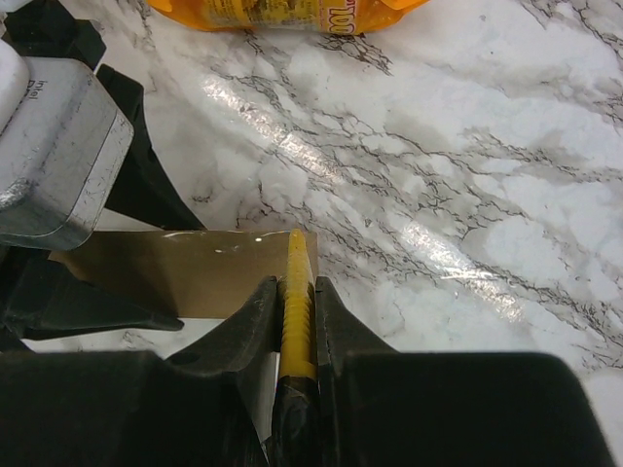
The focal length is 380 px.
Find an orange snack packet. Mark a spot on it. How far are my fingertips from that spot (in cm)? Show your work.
Where the fingertips would meet: pixel (298, 286), depth ~ 14.9 cm
Orange snack packet: pixel (336, 17), depth ~ 26.7 cm
Forward = object depth - fingertip depth = 26.7 - 14.9 = 11.8 cm
Right of the fingertips ~ 2.2 cm
Down from the fingertips ~ -17.4 cm
Distance = sqrt(forward**2 + right**2 + down**2) = sqrt(11.8**2 + 2.2**2 + (-17.4)**2) = 21.1 cm
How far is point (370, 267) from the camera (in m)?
0.306
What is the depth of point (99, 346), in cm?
33.2
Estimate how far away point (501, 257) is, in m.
0.295
